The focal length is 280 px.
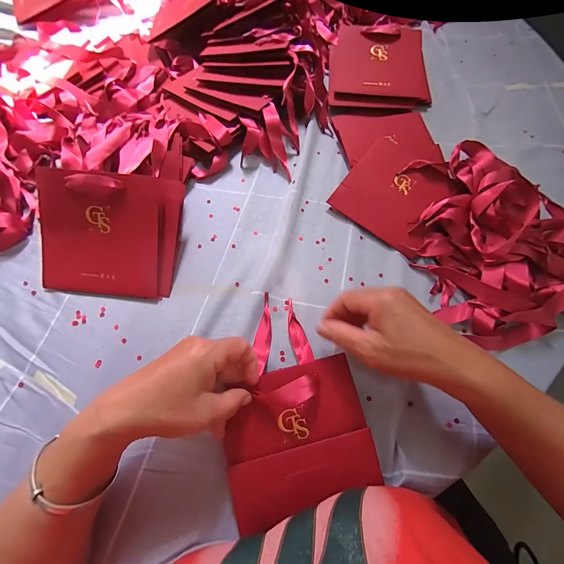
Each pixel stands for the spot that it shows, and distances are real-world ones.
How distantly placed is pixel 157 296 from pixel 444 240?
363 mm

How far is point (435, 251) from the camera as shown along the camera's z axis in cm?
35.2

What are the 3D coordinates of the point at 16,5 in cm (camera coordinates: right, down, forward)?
(-55.5, -57.9, 58.7)

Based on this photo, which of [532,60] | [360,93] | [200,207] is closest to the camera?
[200,207]

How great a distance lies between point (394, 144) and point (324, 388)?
14.84 inches

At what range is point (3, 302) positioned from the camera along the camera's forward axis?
337mm

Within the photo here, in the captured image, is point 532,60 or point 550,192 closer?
point 550,192

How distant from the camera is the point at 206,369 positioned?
0.712 ft

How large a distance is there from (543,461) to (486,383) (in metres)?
0.094

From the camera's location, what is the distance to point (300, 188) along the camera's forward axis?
0.394m

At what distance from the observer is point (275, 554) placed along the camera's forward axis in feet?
0.668

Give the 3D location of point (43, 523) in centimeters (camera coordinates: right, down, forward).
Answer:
(-16.4, 16.6, 19.3)

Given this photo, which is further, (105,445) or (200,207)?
(200,207)

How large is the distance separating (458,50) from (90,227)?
756 millimetres

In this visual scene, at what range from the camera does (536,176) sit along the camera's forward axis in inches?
16.77

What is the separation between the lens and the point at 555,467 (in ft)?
0.721

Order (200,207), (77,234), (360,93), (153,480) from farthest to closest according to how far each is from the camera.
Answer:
1. (360,93)
2. (200,207)
3. (77,234)
4. (153,480)

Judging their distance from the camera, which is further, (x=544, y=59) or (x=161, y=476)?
(x=544, y=59)

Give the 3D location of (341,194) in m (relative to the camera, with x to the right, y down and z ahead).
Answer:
(0.083, -0.121, 0.391)

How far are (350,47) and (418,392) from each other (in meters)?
0.560

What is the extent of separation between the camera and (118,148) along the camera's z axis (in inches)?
13.61

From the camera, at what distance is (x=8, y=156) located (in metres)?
0.403

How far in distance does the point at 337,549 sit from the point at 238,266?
27.7 centimetres
